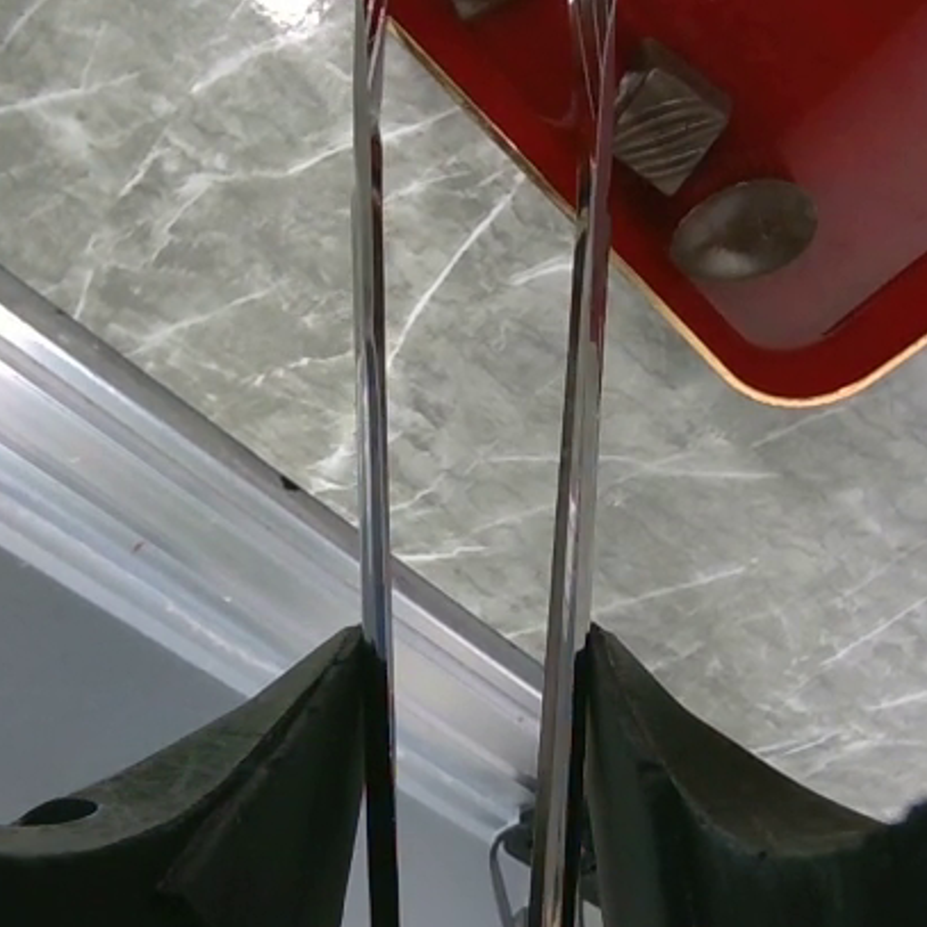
Operator: Is the gripper's horizontal pixel coordinate smaller or larger than the aluminium rail at x=58, y=452's, when x is measured from the right edge of the camera image?
(a) larger
(b) smaller
Robot: (b)
Operator: Suppose a camera move to centre the aluminium rail at x=58, y=452 is too large. Which side of centre will the aluminium rail at x=58, y=452 end up on, right or left?
(a) right
(b) left
Robot: (a)
